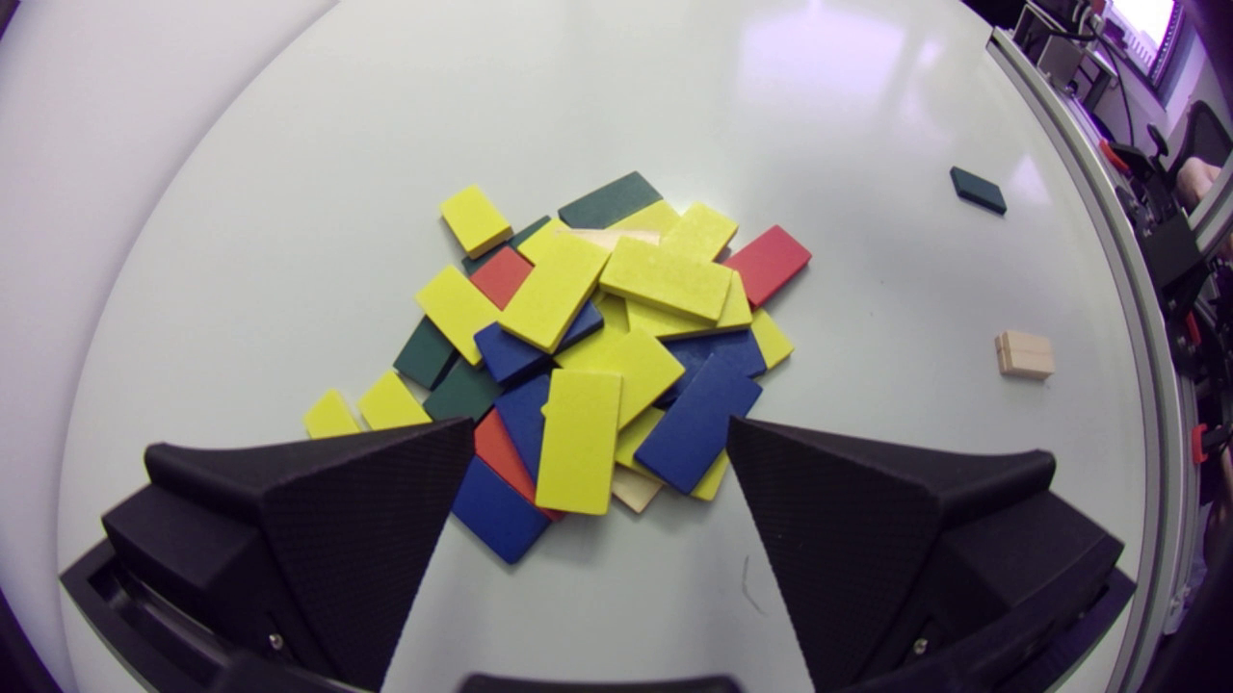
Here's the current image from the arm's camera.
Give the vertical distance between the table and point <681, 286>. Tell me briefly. Point <681, 286> is 2.3 cm above the table.
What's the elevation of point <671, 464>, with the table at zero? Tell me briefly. Measured up from the table, point <671, 464> is at 1.6 cm.
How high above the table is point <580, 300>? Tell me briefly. Measured up from the table, point <580, 300> is at 2.2 cm.
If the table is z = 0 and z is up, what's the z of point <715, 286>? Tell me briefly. Measured up from the table, point <715, 286> is at 2.3 cm.
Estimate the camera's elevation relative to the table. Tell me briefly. The camera is 14.8 cm above the table.
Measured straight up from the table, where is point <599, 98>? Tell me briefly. Point <599, 98> is 0.0 cm above the table.
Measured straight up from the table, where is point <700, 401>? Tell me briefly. Relative to the table, the height of point <700, 401> is 1.7 cm.
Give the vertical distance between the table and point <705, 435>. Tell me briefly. Point <705, 435> is 1.6 cm above the table.
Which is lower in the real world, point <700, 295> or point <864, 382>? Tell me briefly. Of point <700, 295> and point <864, 382>, point <864, 382> is lower.
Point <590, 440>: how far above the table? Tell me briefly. Point <590, 440> is 2.3 cm above the table.
